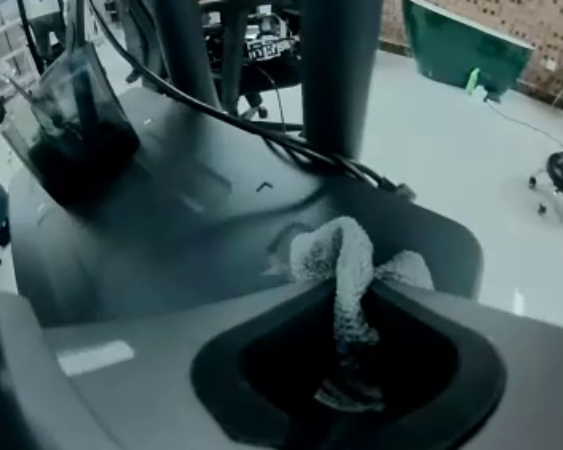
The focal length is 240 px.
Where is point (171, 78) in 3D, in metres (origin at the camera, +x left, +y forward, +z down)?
(0.138, 0.251, -0.158)

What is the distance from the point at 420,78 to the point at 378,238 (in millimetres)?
2220

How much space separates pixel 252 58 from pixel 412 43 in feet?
5.940

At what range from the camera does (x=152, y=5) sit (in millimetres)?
182

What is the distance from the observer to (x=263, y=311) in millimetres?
83

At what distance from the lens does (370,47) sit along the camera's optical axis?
4.01 inches

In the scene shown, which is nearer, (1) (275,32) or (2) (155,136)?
(2) (155,136)

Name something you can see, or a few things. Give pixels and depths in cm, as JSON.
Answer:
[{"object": "cloth", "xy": [345, 272], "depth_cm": 10.1}]

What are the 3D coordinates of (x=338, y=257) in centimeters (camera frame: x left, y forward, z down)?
(-2.5, 10.8, 1.5)

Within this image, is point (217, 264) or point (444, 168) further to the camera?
point (444, 168)

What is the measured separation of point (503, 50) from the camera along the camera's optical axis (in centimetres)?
97.8

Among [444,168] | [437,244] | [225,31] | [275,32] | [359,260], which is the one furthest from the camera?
[444,168]

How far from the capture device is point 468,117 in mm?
1184

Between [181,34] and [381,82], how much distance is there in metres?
1.901

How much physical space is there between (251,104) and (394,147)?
76.9cm

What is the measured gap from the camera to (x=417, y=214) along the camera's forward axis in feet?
0.446

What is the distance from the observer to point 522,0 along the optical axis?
76.7cm

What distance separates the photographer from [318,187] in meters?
0.162
